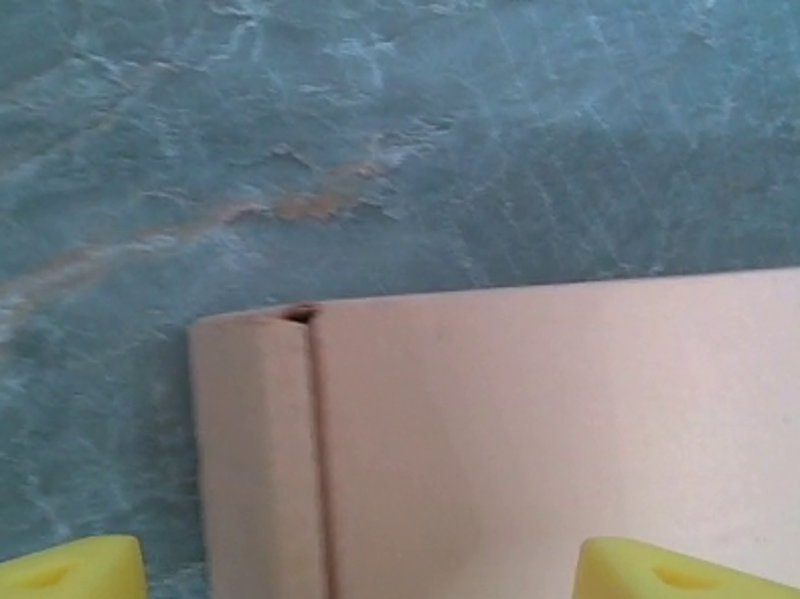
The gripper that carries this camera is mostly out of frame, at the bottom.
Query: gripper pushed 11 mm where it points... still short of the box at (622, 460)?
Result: yes
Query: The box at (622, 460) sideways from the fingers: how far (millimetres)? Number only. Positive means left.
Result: -38
